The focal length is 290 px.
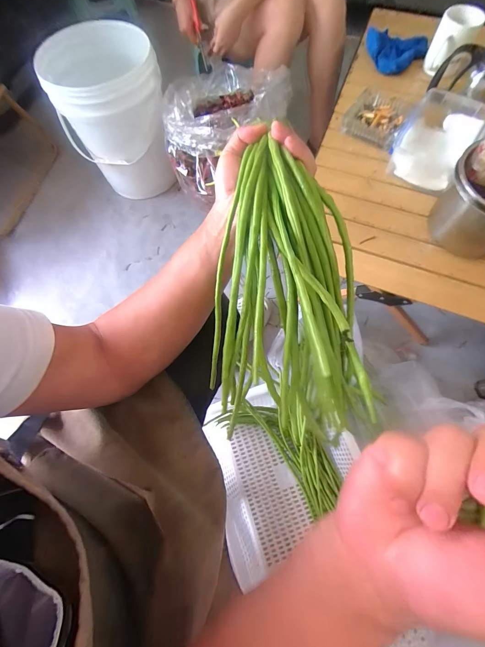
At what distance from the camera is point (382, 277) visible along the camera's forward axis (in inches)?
20.31

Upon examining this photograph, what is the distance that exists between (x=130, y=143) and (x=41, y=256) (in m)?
0.546

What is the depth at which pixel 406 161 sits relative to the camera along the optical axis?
1.780 ft

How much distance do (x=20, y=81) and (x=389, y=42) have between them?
1.203 metres

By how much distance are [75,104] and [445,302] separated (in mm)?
1008

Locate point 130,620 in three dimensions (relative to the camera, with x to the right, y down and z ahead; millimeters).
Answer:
(-104, 277, 278)

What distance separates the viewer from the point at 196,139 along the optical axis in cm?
68.0

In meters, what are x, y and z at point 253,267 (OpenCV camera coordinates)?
(0.010, -0.048, 0.244)

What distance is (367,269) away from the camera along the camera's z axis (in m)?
0.518

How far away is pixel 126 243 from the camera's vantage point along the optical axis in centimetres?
106.6

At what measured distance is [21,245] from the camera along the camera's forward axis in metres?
1.074

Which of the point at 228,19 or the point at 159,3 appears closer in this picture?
the point at 228,19

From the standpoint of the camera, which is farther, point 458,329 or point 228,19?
point 458,329

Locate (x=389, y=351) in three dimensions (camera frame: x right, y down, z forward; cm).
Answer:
(42.1, 8.0, 80.9)

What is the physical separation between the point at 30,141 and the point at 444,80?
1.469 m

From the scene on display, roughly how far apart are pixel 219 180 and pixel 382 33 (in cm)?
77.4

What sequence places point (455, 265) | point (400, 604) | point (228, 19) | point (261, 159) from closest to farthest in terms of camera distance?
1. point (400, 604)
2. point (261, 159)
3. point (455, 265)
4. point (228, 19)

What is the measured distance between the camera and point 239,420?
798mm

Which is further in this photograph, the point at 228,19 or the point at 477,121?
the point at 228,19

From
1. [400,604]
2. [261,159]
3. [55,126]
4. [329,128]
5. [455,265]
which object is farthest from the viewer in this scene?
[55,126]

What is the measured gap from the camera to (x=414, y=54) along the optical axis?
0.676 m

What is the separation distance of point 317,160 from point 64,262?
936 mm

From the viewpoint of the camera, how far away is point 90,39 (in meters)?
0.787
